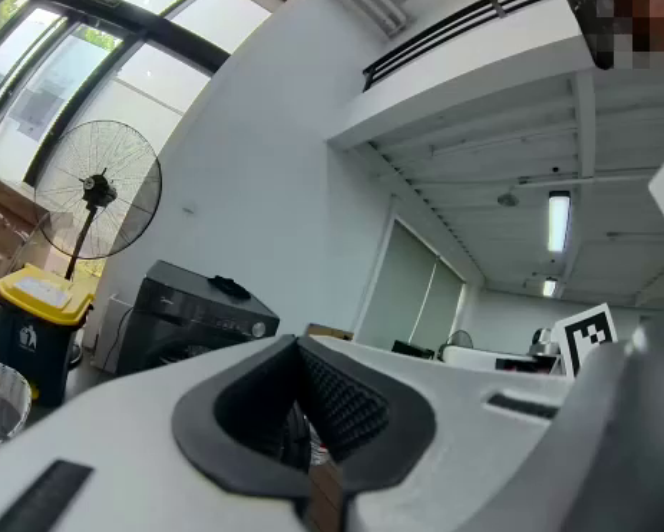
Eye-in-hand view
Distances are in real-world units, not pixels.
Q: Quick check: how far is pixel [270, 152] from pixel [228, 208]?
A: 0.59 m
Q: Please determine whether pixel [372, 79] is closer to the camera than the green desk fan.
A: I don't see the green desk fan anywhere in the frame.
